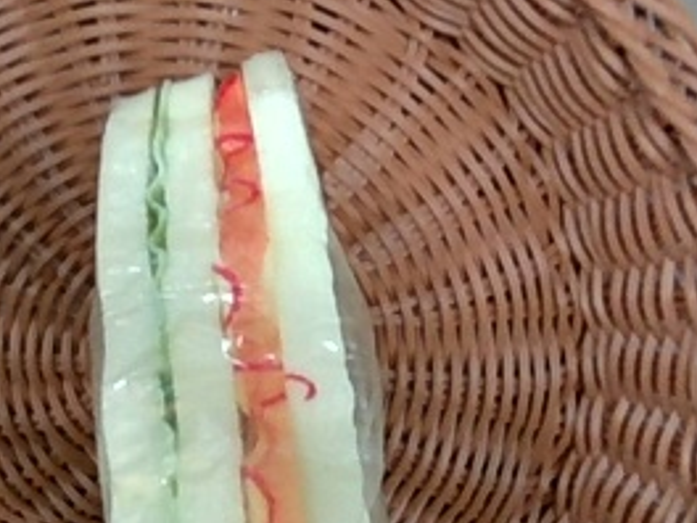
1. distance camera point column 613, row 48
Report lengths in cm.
23.2 cm
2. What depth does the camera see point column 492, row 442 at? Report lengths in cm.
28.5 cm
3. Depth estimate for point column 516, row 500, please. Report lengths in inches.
11.4 in
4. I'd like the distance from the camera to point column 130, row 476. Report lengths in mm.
191 mm
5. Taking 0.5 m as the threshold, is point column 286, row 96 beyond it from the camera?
no
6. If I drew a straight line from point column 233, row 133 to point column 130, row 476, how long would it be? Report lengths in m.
0.074 m
